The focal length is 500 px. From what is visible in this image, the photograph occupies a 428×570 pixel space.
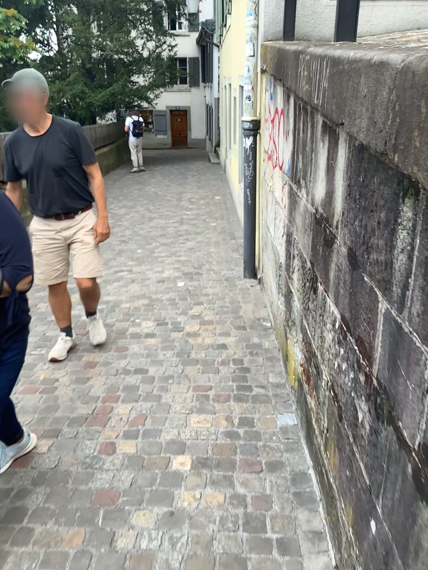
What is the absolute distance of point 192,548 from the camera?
67.3 inches

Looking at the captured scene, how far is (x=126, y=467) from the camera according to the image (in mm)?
2123

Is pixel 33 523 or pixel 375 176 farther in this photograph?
pixel 33 523

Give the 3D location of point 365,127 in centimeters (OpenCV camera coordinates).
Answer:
(30, -31, 100)

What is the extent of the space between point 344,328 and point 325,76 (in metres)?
0.70

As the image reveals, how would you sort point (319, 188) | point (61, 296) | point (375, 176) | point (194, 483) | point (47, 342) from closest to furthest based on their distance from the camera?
point (375, 176) → point (319, 188) → point (194, 483) → point (61, 296) → point (47, 342)

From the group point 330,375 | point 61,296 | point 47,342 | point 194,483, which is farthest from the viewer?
point 47,342

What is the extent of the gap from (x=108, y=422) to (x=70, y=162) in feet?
4.62

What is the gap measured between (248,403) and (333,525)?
103 cm

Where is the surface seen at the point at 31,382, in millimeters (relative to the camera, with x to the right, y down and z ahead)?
(-1039, 555, 2858)

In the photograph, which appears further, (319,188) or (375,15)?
(375,15)

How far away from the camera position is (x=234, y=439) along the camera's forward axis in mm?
2292

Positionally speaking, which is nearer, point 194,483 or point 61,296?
point 194,483

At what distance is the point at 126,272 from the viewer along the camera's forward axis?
15.9ft

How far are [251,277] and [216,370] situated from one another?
5.93 feet

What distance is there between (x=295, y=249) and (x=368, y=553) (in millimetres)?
1418

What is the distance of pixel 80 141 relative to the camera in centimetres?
278

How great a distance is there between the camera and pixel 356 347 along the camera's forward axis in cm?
132

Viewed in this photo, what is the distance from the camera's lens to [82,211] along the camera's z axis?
113 inches

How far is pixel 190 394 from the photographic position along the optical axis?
2.68 meters

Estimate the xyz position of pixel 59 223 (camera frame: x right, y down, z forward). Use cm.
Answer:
(-88, -35, 285)

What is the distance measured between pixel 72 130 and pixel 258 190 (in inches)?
75.2

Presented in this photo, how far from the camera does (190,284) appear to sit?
175 inches
